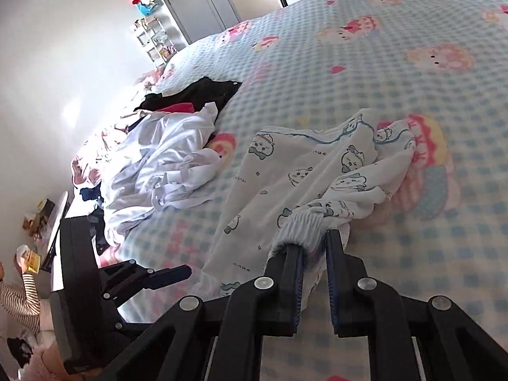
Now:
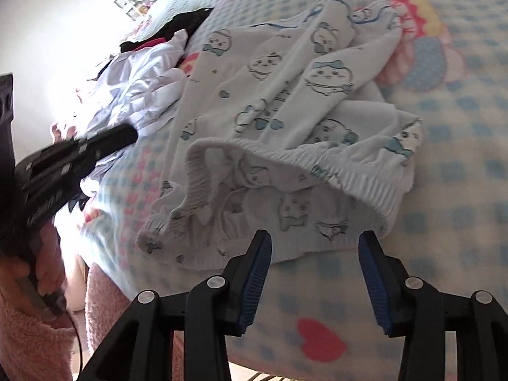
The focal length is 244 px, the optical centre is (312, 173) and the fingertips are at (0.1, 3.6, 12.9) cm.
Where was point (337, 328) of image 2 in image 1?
out of view
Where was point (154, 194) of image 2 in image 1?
[193, 268]
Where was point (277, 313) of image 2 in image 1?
[312, 373]
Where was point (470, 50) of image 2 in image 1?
[467, 179]
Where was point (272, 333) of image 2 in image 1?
out of view
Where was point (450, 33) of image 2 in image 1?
[454, 161]
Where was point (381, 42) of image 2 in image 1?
[396, 159]
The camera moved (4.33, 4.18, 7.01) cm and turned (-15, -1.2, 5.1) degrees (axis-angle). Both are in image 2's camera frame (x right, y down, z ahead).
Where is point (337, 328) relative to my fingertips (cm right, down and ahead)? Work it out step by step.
Same point in image 1: out of view, so can't triangulate
Depth by eye ≈ 13.3 cm
Right of the camera ≈ 1.6 cm
Down from the camera ≈ 9.9 cm
From the fingertips = (right, down, depth) − fingertips = (1.6, 9.9, 13.3) − (0.1, 3.6, 12.9) = (1.5, 6.3, 0.4) cm
Between the fingers? no
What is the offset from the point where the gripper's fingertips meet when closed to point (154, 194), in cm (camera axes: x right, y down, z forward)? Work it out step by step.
Same point in image 1: (193, 268)
Lens distortion: too large to triangulate
Depth by eye ≈ 26.0 cm
Right of the camera ≈ -19.9 cm
Down from the camera ≈ 2.6 cm
From the fingertips = (right, down, depth) − fingertips = (-19.9, 2.6, 26.0) − (0.1, 3.6, 12.9) = (-20.0, -1.0, 13.1) cm
Between the fingers? no
